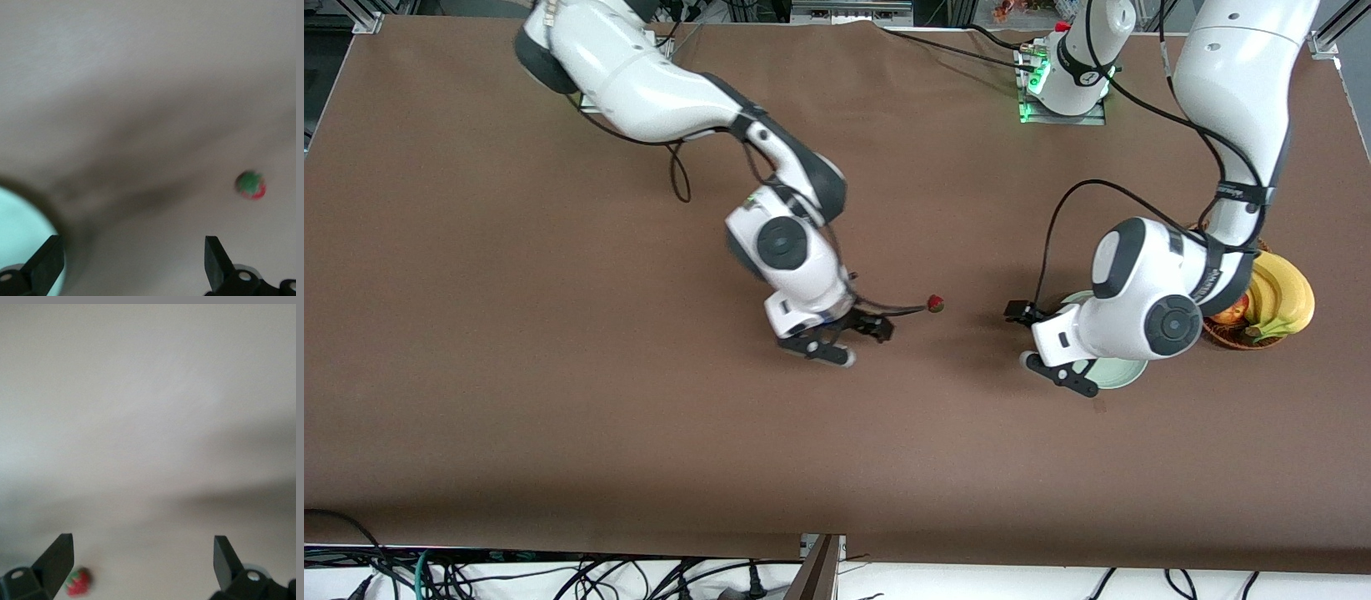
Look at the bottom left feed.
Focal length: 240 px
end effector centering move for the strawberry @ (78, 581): left: 10.3 centimeters, then down: 13.7 centimeters
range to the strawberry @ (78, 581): 32.8 centimeters
